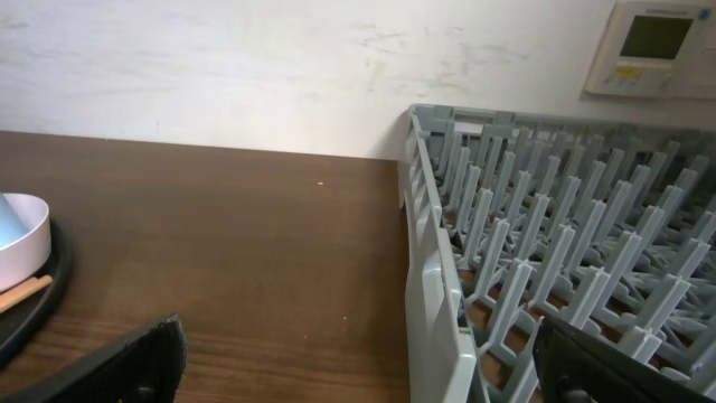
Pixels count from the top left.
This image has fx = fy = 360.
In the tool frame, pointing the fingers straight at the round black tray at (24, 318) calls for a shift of 10.5 inches left and 5.4 inches down.
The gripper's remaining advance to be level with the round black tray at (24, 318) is 5.9 inches.
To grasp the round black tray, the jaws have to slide left.
